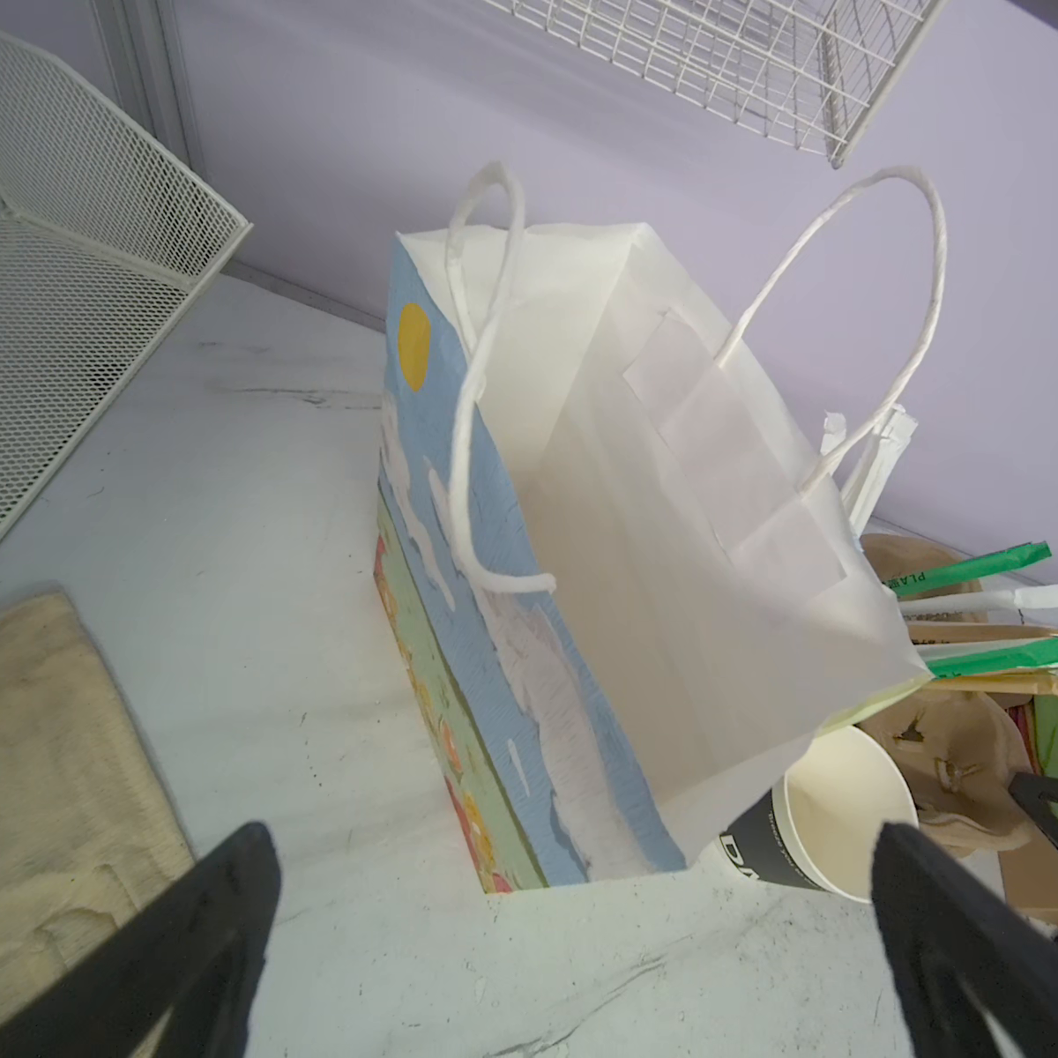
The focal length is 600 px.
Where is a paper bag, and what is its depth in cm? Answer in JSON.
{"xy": [537, 589], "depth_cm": 16.0}
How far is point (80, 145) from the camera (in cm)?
28.3
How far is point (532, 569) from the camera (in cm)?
16.6
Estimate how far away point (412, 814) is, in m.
0.365
